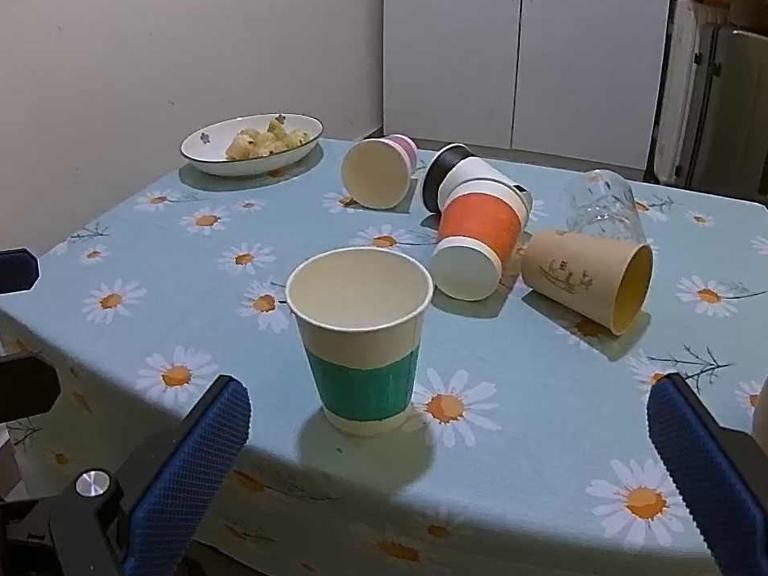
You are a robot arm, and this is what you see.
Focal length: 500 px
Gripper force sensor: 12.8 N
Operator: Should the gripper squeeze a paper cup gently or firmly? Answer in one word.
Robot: Gently
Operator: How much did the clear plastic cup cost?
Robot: I can't tell its price from a photo.
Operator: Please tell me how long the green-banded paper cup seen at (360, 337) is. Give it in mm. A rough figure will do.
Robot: about 104mm
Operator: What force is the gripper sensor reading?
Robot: The gripper force sensor reads 12.8 N.
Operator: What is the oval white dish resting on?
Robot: the flowered tablecloth
